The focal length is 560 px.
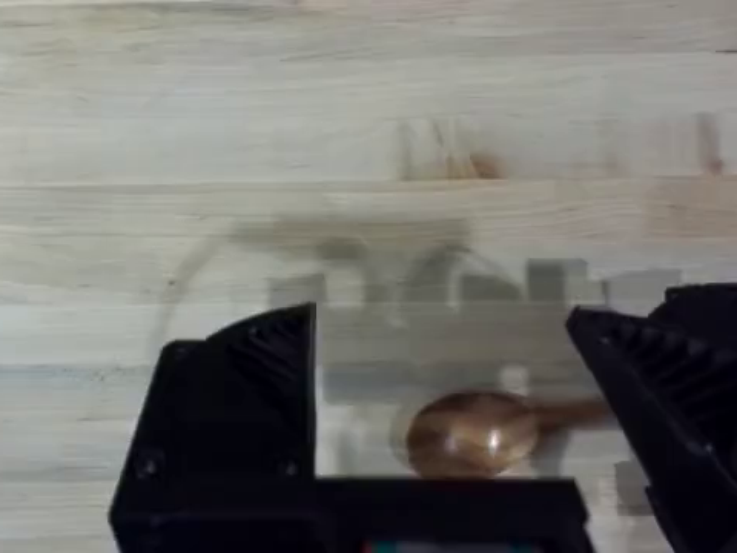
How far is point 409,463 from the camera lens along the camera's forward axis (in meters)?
0.41

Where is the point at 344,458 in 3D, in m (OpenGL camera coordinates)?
(-0.019, -0.140, -0.428)

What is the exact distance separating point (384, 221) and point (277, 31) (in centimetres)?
16.6

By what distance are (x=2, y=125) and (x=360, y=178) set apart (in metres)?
0.28

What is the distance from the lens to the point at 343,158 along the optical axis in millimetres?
427

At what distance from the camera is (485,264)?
0.43 meters

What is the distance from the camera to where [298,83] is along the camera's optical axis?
424 mm

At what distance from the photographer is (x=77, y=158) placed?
16.33 inches

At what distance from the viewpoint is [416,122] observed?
43.0 cm

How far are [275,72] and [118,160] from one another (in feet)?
0.45

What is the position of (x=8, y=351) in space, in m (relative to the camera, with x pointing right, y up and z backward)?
(-0.281, -0.058, -0.413)

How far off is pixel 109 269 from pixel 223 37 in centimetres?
19.8

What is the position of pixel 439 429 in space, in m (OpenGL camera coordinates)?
(0.051, -0.110, -0.407)

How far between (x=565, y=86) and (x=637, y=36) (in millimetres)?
65

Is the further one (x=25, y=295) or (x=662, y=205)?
(x=662, y=205)

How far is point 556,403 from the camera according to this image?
0.44 m

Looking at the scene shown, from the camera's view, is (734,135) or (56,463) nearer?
(56,463)

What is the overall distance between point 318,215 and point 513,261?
0.15m

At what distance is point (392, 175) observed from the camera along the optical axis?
0.43 m

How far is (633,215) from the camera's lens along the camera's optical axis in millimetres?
439

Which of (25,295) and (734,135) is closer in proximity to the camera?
(25,295)
